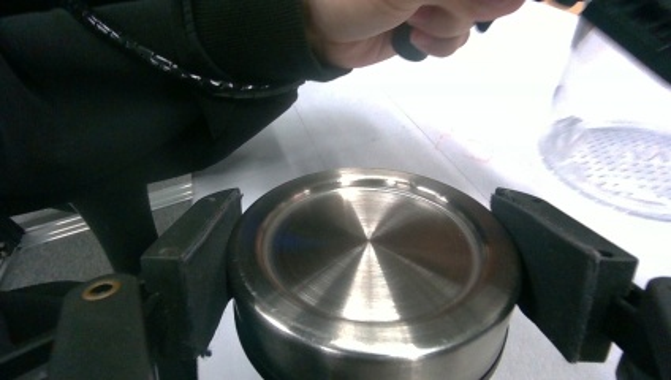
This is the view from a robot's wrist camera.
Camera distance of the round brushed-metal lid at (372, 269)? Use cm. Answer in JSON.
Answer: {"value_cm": 7.6}
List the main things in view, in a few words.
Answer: round metal object, gripper jaws, person's hand and sleeve, clear container, white surface
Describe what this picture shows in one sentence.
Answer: A round, shiny metal object sits between two gripper jaws over a white surface, with a person's hand and a clear container behind it.
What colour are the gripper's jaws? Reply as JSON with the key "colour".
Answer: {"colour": "black"}
